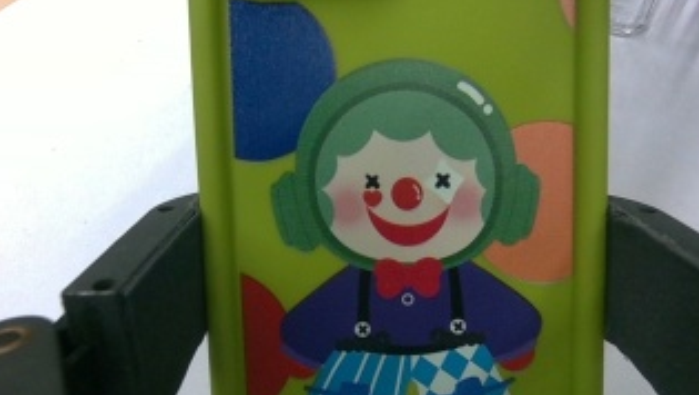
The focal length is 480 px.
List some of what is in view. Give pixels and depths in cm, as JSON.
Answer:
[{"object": "green phone case", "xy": [400, 196], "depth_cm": 7.8}]

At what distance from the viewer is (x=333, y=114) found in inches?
3.02

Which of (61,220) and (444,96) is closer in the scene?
(444,96)

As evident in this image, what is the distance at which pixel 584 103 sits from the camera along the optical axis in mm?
76

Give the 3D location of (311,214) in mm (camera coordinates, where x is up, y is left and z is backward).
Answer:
(-3, 6, -79)

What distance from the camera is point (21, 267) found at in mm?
201

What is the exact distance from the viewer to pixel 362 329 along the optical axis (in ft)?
0.266

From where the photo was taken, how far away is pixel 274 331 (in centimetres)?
8.3

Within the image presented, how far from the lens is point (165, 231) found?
7.4 cm

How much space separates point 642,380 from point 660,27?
17.6 cm

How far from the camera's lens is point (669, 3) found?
241mm

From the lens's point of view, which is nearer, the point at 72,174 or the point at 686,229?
the point at 686,229

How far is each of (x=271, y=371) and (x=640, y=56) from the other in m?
0.227

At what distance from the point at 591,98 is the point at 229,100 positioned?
0.191 ft

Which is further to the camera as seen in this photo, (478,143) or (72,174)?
(72,174)

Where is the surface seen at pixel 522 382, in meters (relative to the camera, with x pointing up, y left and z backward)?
(-0.032, -0.029, -0.082)

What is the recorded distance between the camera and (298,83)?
0.077 meters

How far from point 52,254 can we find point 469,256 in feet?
0.625
